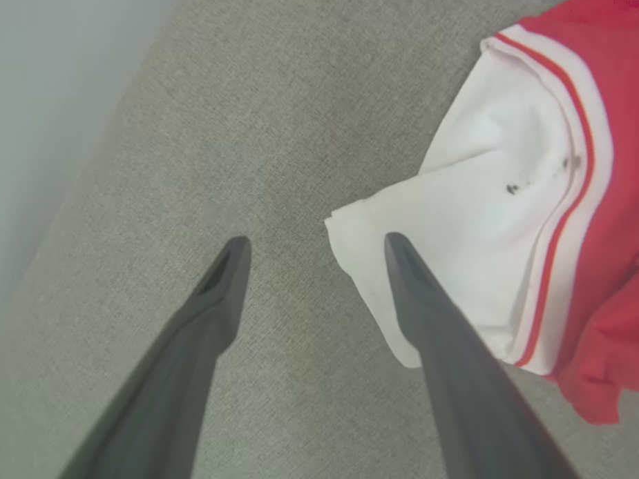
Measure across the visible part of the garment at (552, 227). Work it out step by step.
True span ≈ 16.8 cm
Edge pixels: (552, 10), (552, 377)
Span in the image = 377 − 10 = 367 px
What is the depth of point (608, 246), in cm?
13.9
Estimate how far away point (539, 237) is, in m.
0.15
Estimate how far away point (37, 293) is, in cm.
24.6
